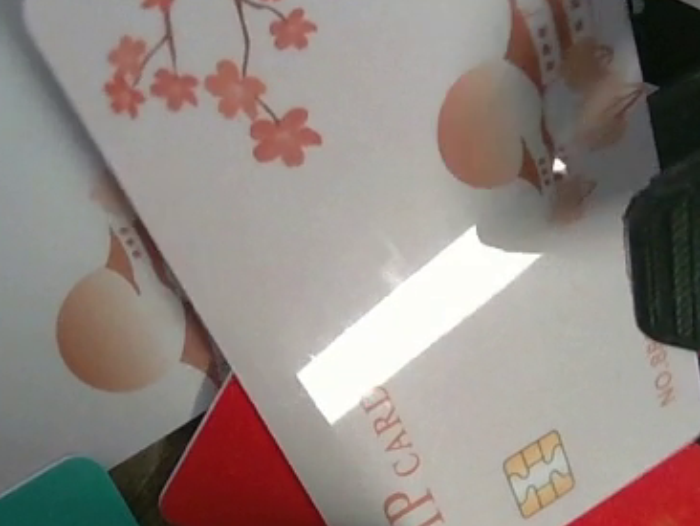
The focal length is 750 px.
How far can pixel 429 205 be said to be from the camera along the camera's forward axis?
3.14 inches

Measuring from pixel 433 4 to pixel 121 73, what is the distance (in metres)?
0.030

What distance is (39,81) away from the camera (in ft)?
0.222

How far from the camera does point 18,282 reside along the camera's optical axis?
0.224ft

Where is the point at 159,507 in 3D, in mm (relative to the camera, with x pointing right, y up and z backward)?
(-20, -26, -79)

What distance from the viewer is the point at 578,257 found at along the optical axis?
8.9 cm

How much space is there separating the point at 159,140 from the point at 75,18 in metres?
0.012

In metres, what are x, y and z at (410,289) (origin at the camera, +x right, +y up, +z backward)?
(0.007, -0.003, -0.082)

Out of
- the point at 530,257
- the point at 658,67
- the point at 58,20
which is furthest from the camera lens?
the point at 658,67

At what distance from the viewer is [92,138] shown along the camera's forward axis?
6.7 centimetres

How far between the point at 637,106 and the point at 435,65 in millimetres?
27

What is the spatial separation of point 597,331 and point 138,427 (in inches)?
2.21

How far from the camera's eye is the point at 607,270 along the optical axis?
0.091 metres

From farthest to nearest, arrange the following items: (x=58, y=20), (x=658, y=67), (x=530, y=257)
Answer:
(x=658, y=67) > (x=530, y=257) > (x=58, y=20)

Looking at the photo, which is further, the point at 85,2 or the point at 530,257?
the point at 530,257

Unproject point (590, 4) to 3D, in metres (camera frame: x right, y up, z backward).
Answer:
(0.025, 0.027, -0.080)

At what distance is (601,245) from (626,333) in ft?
0.045

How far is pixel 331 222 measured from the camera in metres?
0.076

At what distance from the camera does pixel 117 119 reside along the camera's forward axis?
0.220 ft

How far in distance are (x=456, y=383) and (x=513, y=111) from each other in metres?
0.031

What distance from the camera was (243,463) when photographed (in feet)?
0.266

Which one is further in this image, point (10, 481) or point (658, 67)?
point (658, 67)

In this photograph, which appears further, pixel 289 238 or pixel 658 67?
pixel 658 67
